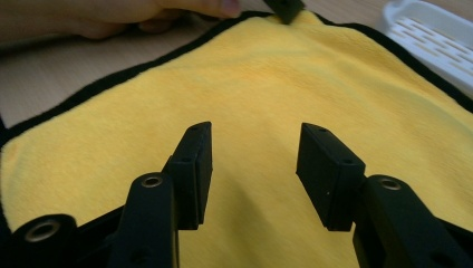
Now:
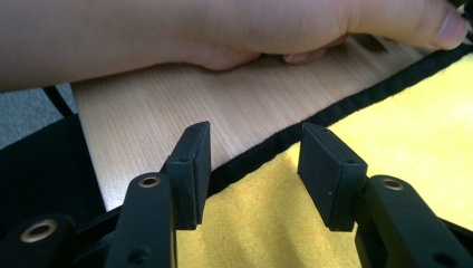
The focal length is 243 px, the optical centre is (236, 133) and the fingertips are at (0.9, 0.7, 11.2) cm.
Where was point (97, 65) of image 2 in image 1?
out of view
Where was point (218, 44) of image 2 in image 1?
[81, 17]
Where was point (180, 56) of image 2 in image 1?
[57, 27]
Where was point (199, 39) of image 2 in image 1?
[65, 14]
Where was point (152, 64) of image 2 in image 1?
[38, 36]
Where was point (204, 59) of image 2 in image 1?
[77, 29]
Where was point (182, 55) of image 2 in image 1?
[59, 26]
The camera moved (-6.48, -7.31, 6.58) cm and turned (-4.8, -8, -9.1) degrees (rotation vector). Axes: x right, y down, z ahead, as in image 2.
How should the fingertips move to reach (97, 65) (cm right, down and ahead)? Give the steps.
Match in image 1: out of view, so can't triangulate
Depth: about 11.9 cm
Right of the camera = (x - centre x) * depth / focal length = (97 - 236) * 11.9 / 243 = -6.8 cm
Down from the camera = (y - centre y) * depth / focal length = (65 - 133) * 11.9 / 243 = -3.3 cm
Offset = (right, down, depth) - fingertips = (-6.8, -3.3, 11.9) - (0.9, 0.7, 11.2) = (-7.7, -4.0, 0.7) cm
If I closed now, would that point be between the fingertips? no
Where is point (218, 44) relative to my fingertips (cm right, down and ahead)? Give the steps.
Match in image 1: (81, 17)
Lens distortion: small
Without the rotation = (81, 17) rotated by (4.8, 8, 9.1) degrees = (140, -20)
Disparity in x = 140 - 218 = -78 px
Pixels from centre = 140 - 236 = -96 px
Depth = (focal length * move right - pixels from centre * move ahead) / disparity = (243 * (-6.48) - (-96) * 6.58) / (-78) = (-1574.64 - (-631.68)) / (-78) = -942.96 / (-78) = 12.1 cm
Right of the camera = (x - centre x) * depth / focal length = (218 - 236) * 12.1 / 243 = -0.9 cm
Down from the camera = (y - centre y) * depth / focal length = (44 - 133) * 12.1 / 243 = -4.4 cm
Offset = (right, down, depth) - fingertips = (-0.9, -4.4, 12.1) - (0.9, 0.7, 11.2) = (-1.8, -5.1, 0.9) cm
If I closed now, would that point be between the fingertips? no
